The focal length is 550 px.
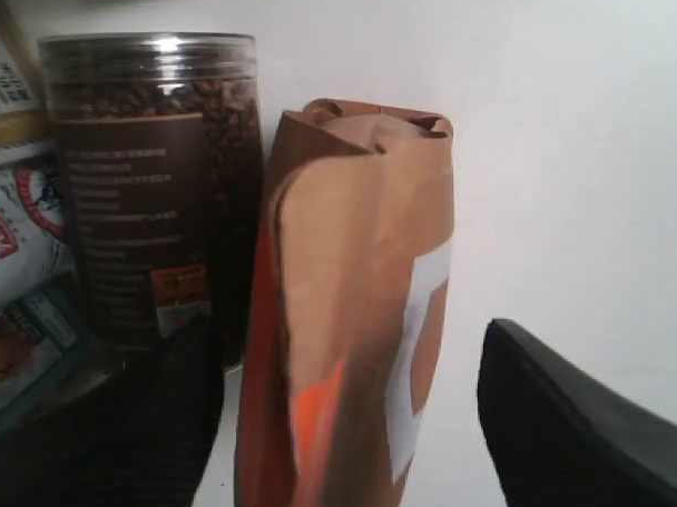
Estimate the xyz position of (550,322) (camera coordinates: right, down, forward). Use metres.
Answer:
(0.092, 0.030, 0.239)

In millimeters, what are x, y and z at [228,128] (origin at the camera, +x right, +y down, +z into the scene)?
(-37, -42, 184)

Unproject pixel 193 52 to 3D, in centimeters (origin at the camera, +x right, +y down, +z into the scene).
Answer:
(-4.4, -6.2, 16.7)

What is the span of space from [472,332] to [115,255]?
150 millimetres

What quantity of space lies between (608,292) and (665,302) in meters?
0.024

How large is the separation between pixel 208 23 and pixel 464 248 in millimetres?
137

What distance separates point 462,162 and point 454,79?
0.033 meters

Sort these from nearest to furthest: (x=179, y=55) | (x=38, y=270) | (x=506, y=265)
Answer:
1. (x=179, y=55)
2. (x=38, y=270)
3. (x=506, y=265)

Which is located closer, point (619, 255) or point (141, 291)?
point (141, 291)

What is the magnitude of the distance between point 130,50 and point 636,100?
0.183 metres

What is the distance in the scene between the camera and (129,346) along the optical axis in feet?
0.640

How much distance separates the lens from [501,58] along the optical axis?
20.7 cm

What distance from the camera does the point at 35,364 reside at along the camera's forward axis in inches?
8.60

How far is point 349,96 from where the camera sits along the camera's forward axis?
0.714 feet

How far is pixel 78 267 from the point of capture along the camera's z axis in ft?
0.648

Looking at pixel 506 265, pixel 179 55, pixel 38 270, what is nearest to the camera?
pixel 179 55

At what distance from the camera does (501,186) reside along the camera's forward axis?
0.222 m

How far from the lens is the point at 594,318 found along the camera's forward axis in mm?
237

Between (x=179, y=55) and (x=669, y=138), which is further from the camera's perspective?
(x=669, y=138)

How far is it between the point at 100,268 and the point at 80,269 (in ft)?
0.039

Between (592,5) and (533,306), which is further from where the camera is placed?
(533,306)

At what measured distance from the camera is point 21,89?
216mm

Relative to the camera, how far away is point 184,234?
0.603ft
